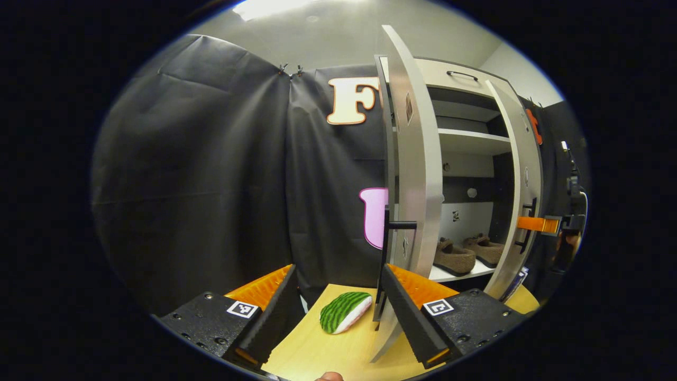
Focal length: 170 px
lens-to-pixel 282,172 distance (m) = 0.686
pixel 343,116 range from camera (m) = 0.665
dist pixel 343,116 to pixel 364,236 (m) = 0.599
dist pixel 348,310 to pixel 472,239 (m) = 0.523
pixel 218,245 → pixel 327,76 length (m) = 0.932
